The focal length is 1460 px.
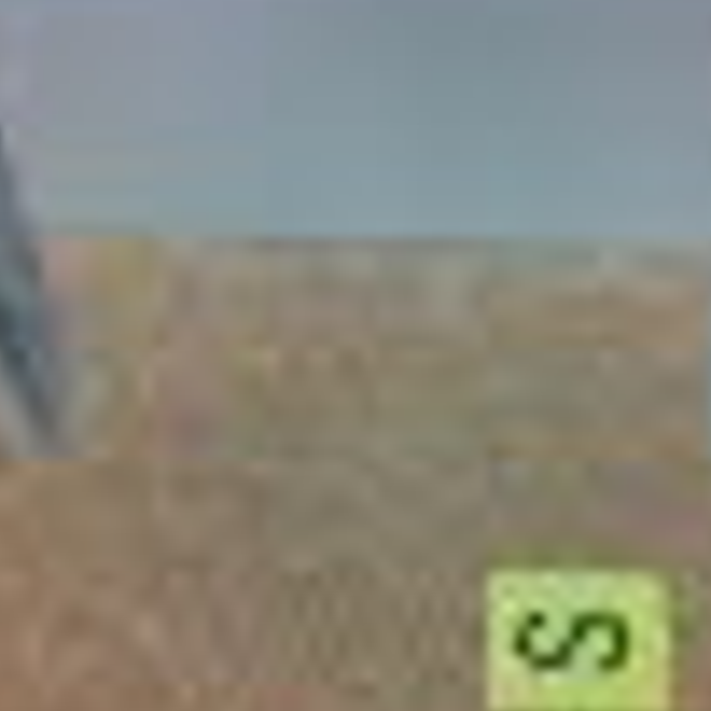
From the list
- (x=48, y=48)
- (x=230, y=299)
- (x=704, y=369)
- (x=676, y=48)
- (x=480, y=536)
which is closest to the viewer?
(x=480, y=536)

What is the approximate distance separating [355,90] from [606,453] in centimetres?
17.9

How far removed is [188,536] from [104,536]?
2.2 centimetres

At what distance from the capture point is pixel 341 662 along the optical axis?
1.184ft

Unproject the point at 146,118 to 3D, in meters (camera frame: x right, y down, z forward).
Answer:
(-0.073, -0.083, 0.517)

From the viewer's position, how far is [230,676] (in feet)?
1.181

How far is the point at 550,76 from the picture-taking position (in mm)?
515

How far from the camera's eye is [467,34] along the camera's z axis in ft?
1.762

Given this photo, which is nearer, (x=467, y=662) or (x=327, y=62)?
(x=467, y=662)

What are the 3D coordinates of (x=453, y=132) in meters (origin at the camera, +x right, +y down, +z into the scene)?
(0.033, -0.075, 0.495)

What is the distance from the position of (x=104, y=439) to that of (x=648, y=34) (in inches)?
9.82

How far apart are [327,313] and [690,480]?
0.126 meters

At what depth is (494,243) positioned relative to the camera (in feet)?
1.573

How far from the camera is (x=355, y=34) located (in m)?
0.544

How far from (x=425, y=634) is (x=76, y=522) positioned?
0.335 feet

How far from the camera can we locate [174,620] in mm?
374

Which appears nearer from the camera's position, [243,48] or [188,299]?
[188,299]

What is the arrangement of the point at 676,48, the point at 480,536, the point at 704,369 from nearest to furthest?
the point at 480,536
the point at 704,369
the point at 676,48

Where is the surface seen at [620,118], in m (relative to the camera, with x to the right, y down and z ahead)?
(0.089, -0.080, 0.492)

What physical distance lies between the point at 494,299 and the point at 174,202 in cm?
11.6

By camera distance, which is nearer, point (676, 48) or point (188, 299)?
point (188, 299)

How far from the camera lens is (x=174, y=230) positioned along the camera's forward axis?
49.3 cm

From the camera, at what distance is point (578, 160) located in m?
0.483
